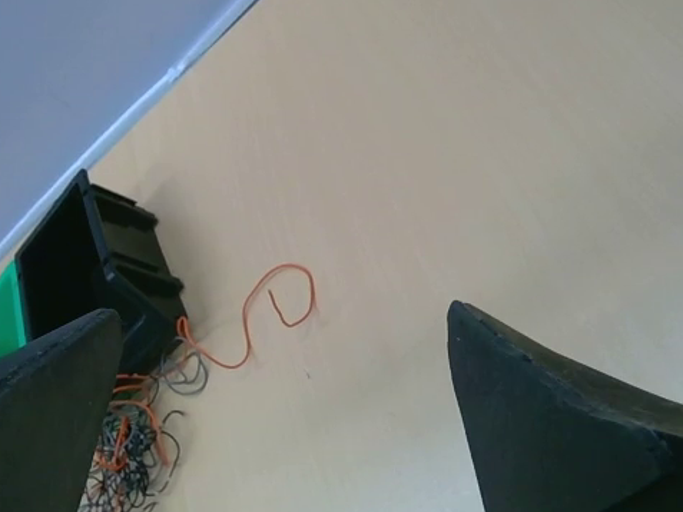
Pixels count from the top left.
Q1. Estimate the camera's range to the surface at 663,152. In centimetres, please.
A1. 29.0 cm

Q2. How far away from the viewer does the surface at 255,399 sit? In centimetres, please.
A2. 39.7 cm

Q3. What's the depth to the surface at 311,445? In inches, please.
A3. 14.2 in

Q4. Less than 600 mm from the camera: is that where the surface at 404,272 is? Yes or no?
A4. yes

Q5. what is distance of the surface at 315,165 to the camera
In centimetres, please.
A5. 42.9 cm

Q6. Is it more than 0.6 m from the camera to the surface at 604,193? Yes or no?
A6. no

